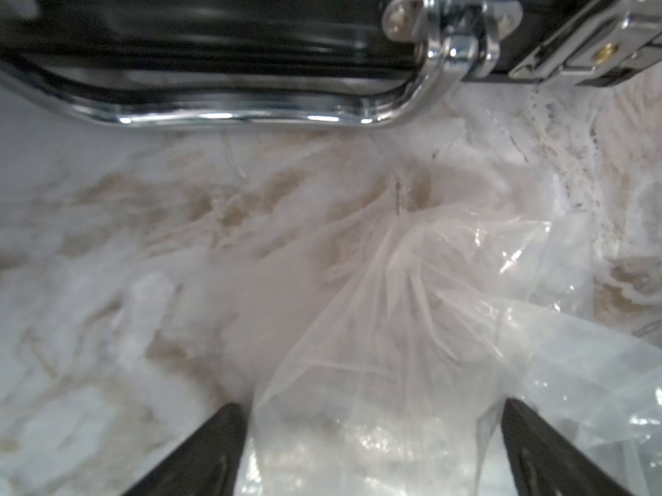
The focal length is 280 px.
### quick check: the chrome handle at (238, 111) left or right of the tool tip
left

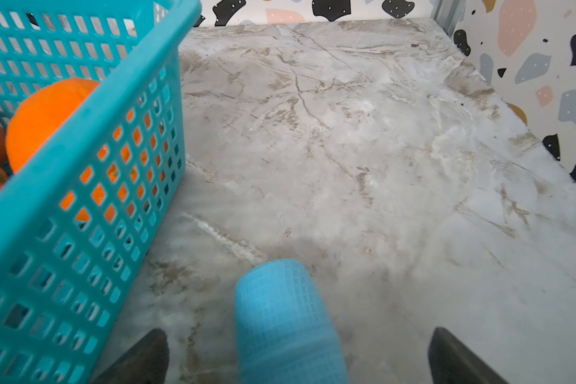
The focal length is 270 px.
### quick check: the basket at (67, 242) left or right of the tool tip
left

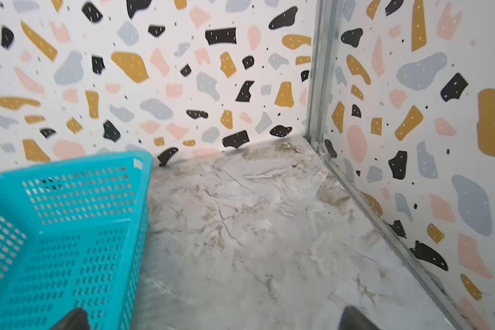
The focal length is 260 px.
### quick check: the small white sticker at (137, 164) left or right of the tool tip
left

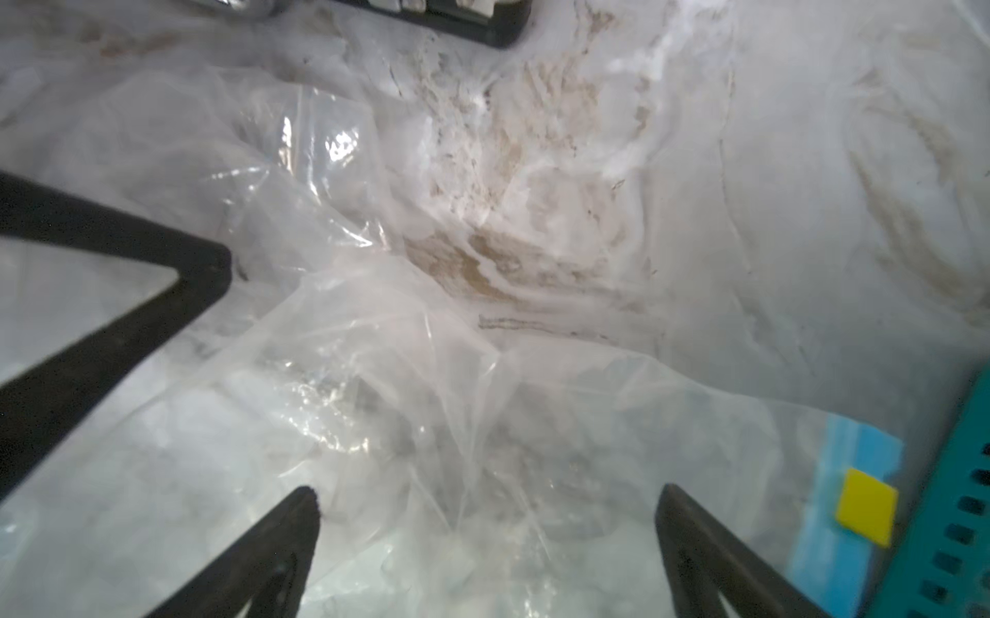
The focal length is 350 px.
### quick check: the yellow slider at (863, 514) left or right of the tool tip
right

